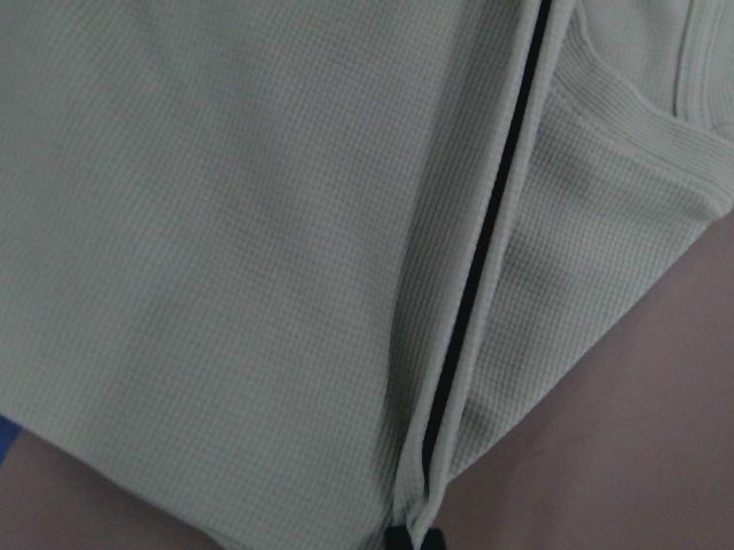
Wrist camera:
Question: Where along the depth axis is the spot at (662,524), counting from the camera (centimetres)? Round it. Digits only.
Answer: 18

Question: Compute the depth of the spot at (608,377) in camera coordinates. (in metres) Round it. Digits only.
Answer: 0.18

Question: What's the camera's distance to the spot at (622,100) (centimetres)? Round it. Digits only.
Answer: 18

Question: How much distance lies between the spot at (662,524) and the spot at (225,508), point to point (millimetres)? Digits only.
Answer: 147

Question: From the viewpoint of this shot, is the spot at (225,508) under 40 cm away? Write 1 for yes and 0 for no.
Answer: 1

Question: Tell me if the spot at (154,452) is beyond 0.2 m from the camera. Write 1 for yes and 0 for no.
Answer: 0

